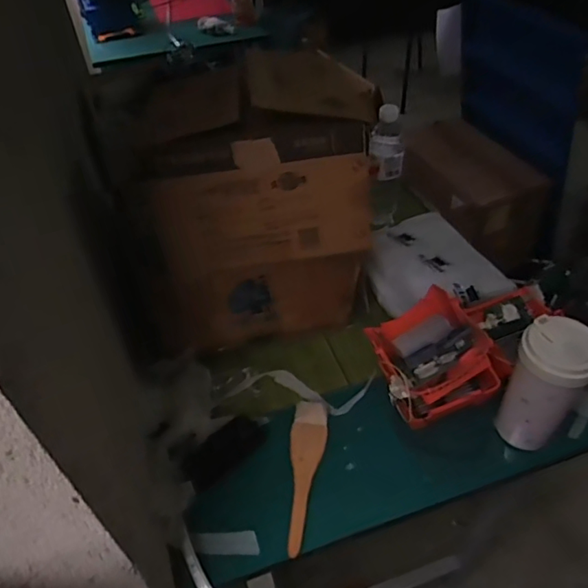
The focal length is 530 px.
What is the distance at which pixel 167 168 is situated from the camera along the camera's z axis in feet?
1.938

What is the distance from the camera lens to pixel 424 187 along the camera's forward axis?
1.571 m

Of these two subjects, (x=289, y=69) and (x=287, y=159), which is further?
(x=289, y=69)

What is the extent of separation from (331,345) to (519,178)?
0.944 m

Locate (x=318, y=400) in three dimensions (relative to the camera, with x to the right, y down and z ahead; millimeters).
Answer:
(35, 151, 752)

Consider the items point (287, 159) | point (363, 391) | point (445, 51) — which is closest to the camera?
point (287, 159)

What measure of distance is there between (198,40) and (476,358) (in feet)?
5.451

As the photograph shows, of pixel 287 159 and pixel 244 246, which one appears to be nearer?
pixel 287 159

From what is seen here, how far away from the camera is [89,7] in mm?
1845

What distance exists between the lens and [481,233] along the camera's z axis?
4.954 ft

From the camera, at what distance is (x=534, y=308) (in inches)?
31.05

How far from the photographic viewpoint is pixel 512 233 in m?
1.501

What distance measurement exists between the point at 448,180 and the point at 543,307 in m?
0.799

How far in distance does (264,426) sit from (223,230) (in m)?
0.284

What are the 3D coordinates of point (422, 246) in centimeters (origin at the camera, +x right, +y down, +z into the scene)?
(21.5, -8.0, 88.4)

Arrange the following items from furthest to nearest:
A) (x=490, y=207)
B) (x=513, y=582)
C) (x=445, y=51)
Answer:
(x=445, y=51), (x=490, y=207), (x=513, y=582)

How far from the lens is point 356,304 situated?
79.9 cm

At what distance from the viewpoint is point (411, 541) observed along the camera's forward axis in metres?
1.278

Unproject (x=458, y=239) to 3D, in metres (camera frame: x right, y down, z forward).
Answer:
(0.280, -0.093, 0.897)

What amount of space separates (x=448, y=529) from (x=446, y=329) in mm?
812

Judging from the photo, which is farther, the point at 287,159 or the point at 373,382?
the point at 373,382

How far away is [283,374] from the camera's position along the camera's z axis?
76.5 centimetres

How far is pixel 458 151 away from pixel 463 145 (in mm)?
41
